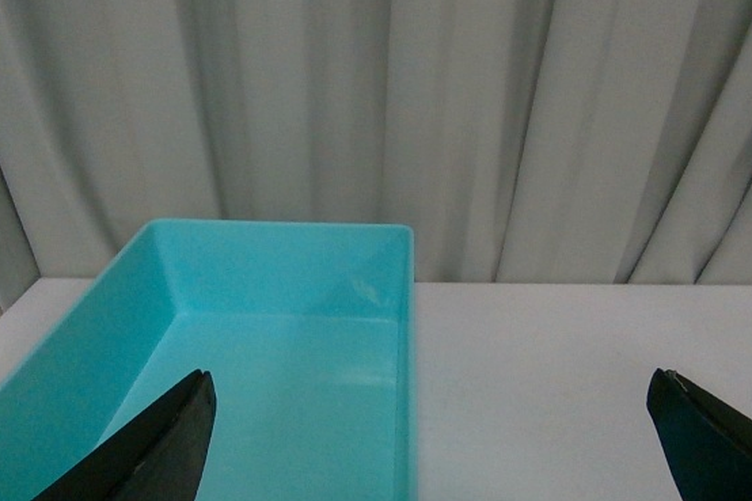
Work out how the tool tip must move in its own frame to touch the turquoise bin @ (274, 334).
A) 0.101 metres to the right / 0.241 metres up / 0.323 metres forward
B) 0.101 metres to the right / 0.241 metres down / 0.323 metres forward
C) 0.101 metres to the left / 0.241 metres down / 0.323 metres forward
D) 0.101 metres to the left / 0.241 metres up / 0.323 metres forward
C
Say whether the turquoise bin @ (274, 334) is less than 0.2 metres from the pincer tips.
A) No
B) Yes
A
